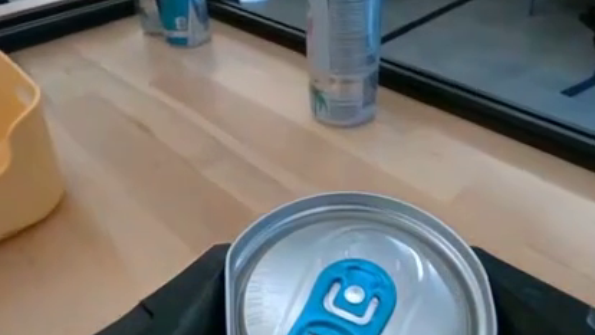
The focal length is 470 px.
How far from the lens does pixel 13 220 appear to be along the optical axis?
29.3 centimetres

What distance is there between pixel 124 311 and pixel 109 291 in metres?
0.019

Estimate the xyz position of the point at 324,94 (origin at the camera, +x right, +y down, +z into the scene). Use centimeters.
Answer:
(2.2, -5.8, 37.4)

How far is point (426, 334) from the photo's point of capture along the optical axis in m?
0.078

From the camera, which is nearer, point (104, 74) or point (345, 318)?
point (345, 318)

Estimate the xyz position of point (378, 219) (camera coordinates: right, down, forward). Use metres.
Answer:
(0.017, 0.011, 0.096)

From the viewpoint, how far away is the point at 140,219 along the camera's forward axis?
31.2 centimetres

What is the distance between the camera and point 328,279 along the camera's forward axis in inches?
3.34

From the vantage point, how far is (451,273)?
8.7 cm

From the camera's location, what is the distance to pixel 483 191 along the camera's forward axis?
313mm

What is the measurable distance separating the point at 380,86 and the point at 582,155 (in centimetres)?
18.2

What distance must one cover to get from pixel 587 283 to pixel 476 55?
7.964 ft

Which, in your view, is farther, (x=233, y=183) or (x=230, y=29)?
(x=230, y=29)

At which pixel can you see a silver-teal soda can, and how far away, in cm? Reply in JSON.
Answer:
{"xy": [360, 314], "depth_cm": 8.0}

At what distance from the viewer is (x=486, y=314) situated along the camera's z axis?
0.263 feet

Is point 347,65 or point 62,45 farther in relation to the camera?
point 62,45

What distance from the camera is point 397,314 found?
81 mm
